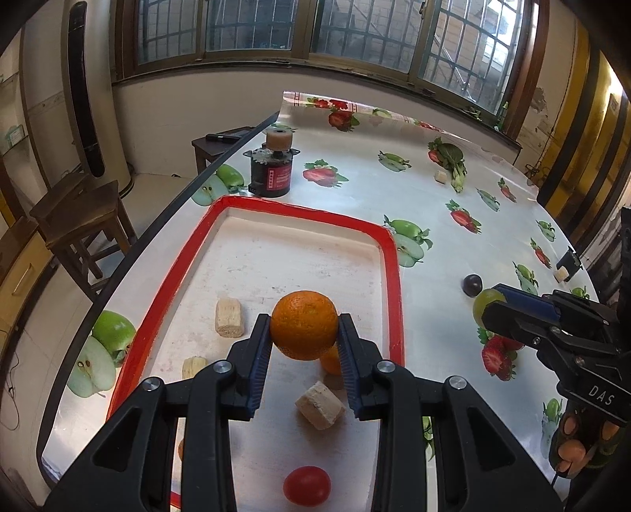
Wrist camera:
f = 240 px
In camera coordinates, the surface at column 406, row 266 has a depth of 28 centimeters.
From the viewpoint of this photo, the surface at column 131, row 220 is 131 centimeters away.
From the camera's viewpoint, the closer of the surface at column 351, row 355 and the surface at column 140, row 203 is the surface at column 351, row 355.
